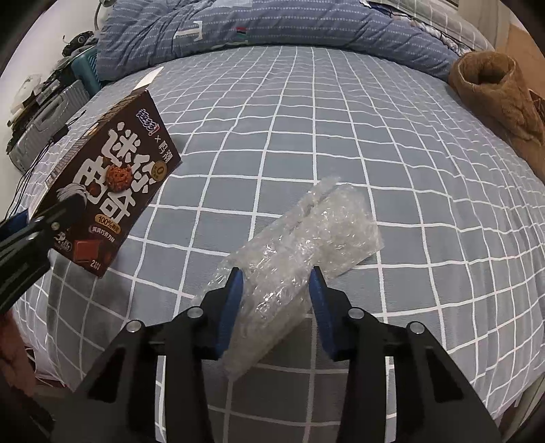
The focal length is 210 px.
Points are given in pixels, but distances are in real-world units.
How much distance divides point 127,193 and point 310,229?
0.163 metres

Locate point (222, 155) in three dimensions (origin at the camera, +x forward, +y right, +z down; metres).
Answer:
(0.208, -0.058, -0.070)

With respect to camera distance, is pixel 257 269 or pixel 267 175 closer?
pixel 257 269

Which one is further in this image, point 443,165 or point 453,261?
point 443,165

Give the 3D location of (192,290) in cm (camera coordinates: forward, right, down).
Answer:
(13.9, -6.2, 4.9)

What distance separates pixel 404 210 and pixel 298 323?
0.133 m

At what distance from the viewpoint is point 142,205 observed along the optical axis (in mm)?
175

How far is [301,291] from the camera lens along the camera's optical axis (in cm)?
11.5

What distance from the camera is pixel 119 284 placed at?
13.9 centimetres

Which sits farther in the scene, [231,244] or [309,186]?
[309,186]

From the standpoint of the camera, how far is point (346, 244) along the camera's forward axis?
0.437ft

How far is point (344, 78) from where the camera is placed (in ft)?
1.147

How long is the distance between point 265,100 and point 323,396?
0.348 metres

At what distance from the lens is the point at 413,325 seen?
6.2 centimetres

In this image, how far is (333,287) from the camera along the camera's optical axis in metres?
0.135

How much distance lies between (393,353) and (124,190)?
0.220 metres

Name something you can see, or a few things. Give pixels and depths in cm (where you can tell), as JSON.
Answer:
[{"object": "box", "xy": [112, 184], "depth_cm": 13.9}, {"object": "brown fleece garment", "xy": [493, 91]}, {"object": "clear bubble-wrap bag", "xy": [300, 232]}, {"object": "grey checked sheet", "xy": [340, 119], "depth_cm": 24.3}]

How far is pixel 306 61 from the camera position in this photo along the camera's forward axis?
1.378 ft
